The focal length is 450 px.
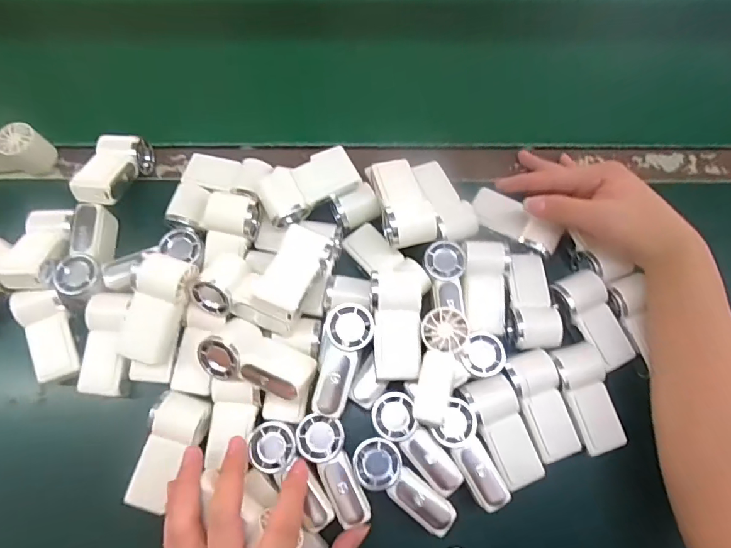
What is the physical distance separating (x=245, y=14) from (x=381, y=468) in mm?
776

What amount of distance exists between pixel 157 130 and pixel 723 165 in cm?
82.1

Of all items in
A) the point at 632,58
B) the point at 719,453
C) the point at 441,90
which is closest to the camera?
the point at 719,453

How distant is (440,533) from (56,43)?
845mm

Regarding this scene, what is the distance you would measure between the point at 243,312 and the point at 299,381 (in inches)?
3.14

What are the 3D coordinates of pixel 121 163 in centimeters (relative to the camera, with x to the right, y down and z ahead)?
(-24.3, -11.1, 44.6)

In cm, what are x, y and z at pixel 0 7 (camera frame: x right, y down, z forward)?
(-53.6, -39.2, 65.6)

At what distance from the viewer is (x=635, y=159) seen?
19.51 inches

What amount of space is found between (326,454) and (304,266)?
0.523 feet

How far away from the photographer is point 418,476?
0.372m

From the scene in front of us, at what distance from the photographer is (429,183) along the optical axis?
1.528 ft

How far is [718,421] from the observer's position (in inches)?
13.02

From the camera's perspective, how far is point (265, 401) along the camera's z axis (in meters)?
0.398

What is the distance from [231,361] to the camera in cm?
36.8

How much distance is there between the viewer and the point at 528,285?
429 millimetres

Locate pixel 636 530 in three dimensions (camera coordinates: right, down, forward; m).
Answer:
(0.249, 0.236, 0.410)

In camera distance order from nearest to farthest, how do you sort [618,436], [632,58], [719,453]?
[719,453], [618,436], [632,58]

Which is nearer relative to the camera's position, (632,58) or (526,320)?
(526,320)

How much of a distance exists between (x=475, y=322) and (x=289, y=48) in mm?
644

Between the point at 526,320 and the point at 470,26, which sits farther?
the point at 470,26

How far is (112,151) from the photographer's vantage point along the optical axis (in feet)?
1.487

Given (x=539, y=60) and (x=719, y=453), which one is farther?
(x=539, y=60)

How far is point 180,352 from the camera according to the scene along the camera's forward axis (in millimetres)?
408
